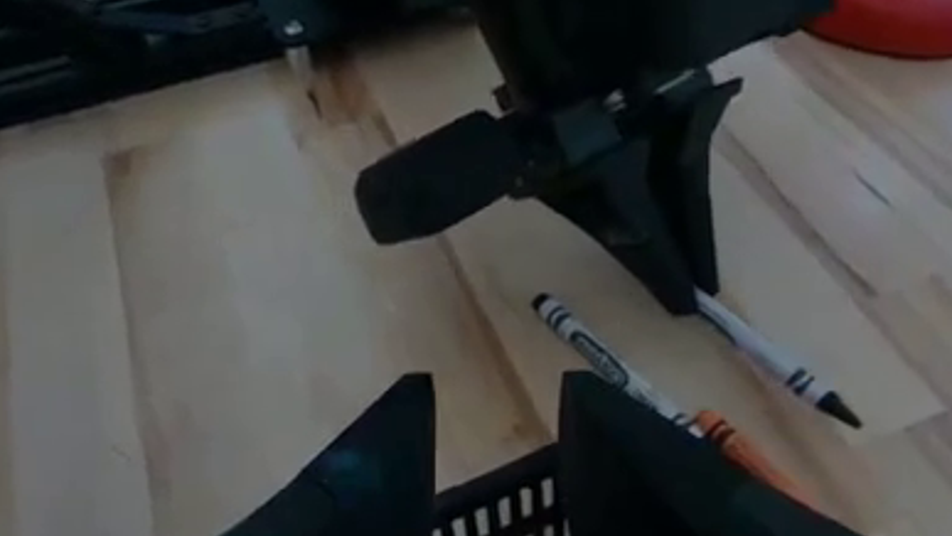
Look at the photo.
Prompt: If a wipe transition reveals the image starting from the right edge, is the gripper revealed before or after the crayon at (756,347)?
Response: After

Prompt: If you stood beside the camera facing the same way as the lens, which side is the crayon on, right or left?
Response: Right

